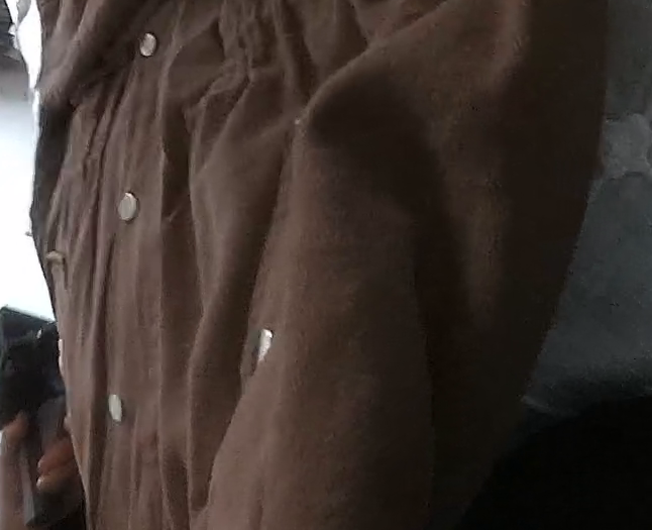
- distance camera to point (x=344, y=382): 0.10 m
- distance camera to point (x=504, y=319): 0.12 m
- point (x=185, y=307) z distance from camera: 0.27 m
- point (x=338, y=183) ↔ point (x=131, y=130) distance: 0.28 m
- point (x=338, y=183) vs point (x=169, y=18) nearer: point (x=338, y=183)
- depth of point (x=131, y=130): 0.37 m
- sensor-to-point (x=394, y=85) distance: 0.13 m
